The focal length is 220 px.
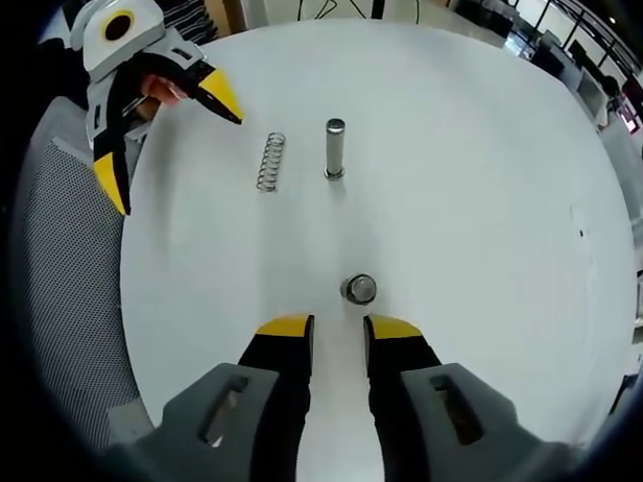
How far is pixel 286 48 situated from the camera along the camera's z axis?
0.811ft

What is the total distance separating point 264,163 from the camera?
18.5 cm

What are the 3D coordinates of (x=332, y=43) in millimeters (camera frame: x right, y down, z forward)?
(14, -313, 247)

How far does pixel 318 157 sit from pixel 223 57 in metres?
0.296

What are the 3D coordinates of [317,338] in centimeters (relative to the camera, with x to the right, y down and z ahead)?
(-0.3, 6.8, 14.4)

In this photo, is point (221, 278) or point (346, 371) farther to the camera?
point (221, 278)

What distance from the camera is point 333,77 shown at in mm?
220

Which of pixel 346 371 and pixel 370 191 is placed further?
pixel 370 191

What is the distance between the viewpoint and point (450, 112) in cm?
20.7

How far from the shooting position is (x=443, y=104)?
0.688 feet

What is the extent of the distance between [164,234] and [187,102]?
7.76 inches

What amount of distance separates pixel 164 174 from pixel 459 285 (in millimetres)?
304

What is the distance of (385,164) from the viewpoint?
0.600 feet

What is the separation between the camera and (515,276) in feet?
0.490

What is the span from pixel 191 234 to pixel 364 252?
0.476ft

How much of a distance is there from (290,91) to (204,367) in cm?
29.1

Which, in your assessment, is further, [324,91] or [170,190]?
[324,91]

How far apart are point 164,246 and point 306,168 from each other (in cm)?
14.9

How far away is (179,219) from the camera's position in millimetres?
173

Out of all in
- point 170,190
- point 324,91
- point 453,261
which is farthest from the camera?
point 324,91

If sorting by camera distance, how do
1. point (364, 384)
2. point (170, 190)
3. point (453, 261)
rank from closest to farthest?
point (364, 384) → point (453, 261) → point (170, 190)

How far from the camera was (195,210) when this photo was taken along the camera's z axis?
0.175 m

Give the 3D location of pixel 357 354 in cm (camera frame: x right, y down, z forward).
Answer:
(2.5, 8.0, 14.0)
